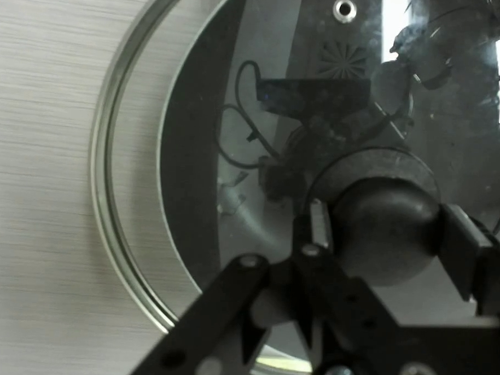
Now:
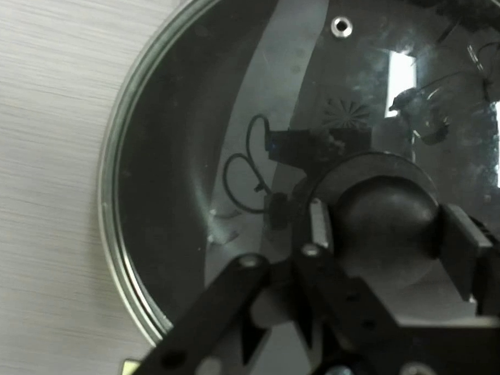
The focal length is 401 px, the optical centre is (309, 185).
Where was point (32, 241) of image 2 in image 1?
[88, 250]
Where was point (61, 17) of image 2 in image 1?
[93, 34]
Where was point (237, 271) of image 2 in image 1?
on the gripper
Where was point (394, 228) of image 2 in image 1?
moved
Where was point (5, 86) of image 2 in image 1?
[46, 106]
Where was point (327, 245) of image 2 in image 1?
on the gripper
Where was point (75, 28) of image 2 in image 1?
[108, 43]
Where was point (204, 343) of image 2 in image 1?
on the gripper
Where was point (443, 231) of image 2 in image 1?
on the gripper
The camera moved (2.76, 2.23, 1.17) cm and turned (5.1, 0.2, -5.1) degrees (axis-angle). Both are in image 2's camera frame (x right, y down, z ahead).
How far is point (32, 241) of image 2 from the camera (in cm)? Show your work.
Same point in image 1: (88, 250)
Lens distortion: small
Corrected for the turn = (88, 250) rotated by (-5.1, -0.2, 5.1) degrees = (76, 267)
Disparity in x = 76 - 32 = 44 px
Pixels from centre = 76 - 309 = -233 px
Depth = (focal length * move right - pixels from centre * move ahead) / disparity = (401 * 2.76 - (-233) * 1.17) / 44 = (1106.76 - (-272.61)) / 44 = 1379.37 / 44 = 31.3 cm
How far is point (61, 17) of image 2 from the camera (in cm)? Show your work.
Same point in image 1: (93, 34)
Lens distortion: small
Corrected for the turn = (93, 34) rotated by (-5.1, -0.2, 5.1) degrees = (110, 55)
Disparity in x = 110 - 61 = 49 px
Pixels from centre = 110 - 309 = -199 px
Depth = (focal length * move right - pixels from centre * move ahead) / disparity = (401 * 2.76 - (-199) * 1.17) / 49 = (1106.76 - (-232.83)) / 49 = 1339.59 / 49 = 27.3 cm
